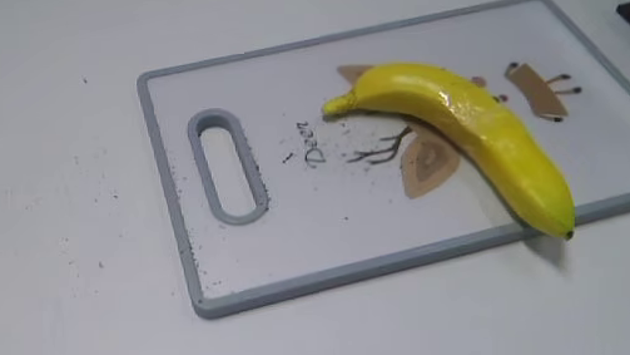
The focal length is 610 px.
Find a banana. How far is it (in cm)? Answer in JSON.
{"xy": [427, 93], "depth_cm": 42.9}
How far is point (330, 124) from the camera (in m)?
0.452
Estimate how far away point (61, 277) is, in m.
0.389
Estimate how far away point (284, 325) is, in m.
0.369
